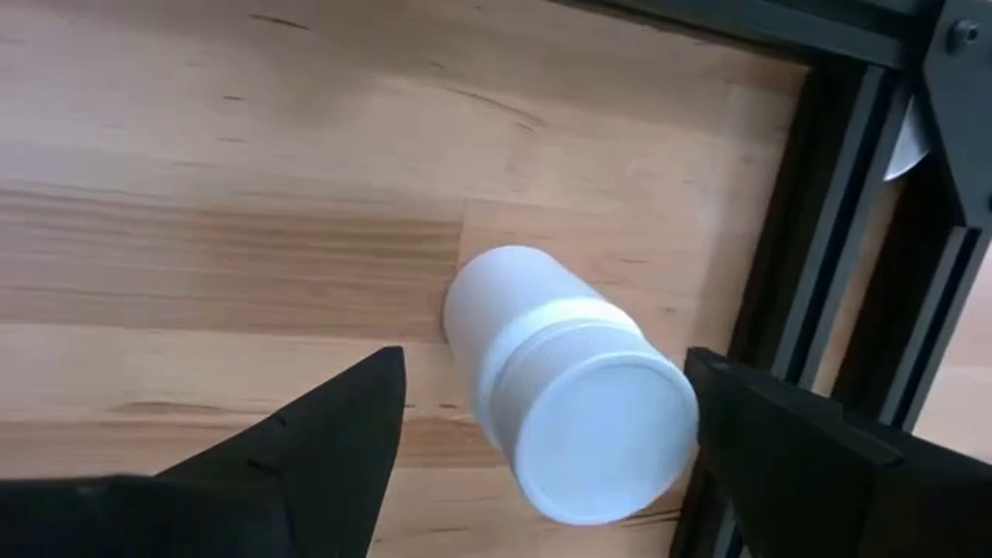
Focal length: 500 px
In which lateral direction, left or right, does the black frame rail sit relative to the gripper?
right
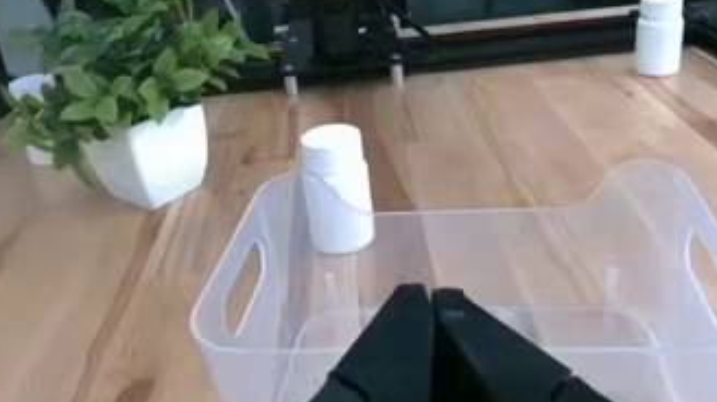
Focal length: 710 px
In which lateral direction, left or right, does the plant sit relative to the gripper?
left
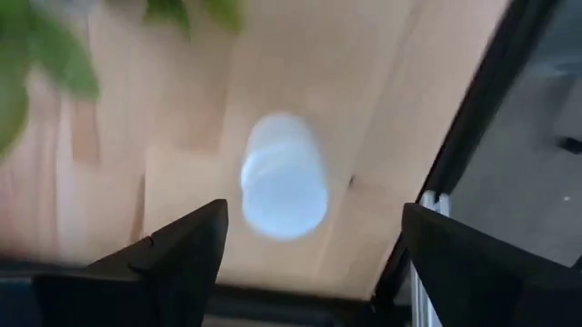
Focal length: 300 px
In which lateral direction, left or right, does the plant at pixel (39,42) sit relative to the gripper?
left
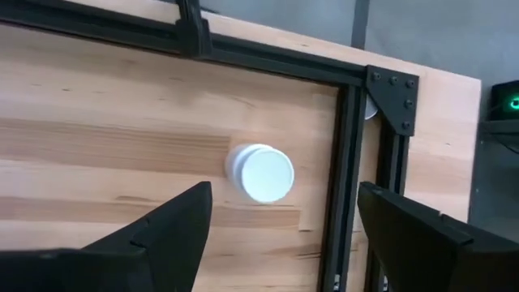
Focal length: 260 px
In which lateral direction, left or right, does the black frame rail sit relative to the gripper?
left
